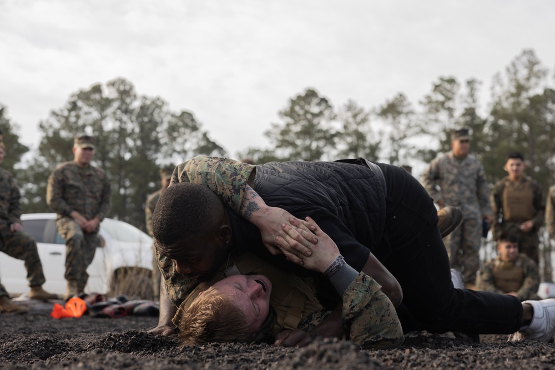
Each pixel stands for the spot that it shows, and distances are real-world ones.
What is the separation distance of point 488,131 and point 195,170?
90.2ft

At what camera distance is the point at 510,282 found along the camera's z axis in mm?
8906

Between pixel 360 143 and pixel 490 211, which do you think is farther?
pixel 360 143

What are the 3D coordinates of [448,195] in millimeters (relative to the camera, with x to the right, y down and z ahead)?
(2731, 169, 9312)

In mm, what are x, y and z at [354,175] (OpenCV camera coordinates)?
(437, -56, 3283)

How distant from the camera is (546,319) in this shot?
3.71 meters

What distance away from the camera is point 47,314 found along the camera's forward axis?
7.52 metres

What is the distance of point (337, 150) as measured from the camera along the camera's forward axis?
102 ft

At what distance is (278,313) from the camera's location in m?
3.11

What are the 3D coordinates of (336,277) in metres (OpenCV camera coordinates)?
(0.28, 0.44, 2.76)

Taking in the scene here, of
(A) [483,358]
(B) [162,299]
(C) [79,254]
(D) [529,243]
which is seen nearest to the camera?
(A) [483,358]

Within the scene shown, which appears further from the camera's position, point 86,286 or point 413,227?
point 86,286

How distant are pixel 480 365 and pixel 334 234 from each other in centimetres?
88

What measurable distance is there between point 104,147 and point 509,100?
70.3 ft

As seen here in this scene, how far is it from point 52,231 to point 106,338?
7618 millimetres

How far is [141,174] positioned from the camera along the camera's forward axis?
32.5 metres

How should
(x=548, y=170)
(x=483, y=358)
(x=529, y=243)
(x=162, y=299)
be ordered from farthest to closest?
1. (x=548, y=170)
2. (x=529, y=243)
3. (x=162, y=299)
4. (x=483, y=358)

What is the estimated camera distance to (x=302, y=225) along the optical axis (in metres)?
2.73

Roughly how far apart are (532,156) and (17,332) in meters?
26.4

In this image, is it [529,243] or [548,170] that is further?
[548,170]

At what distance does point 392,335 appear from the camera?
2.86 meters

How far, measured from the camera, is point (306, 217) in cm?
278

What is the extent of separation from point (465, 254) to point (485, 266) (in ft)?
1.14
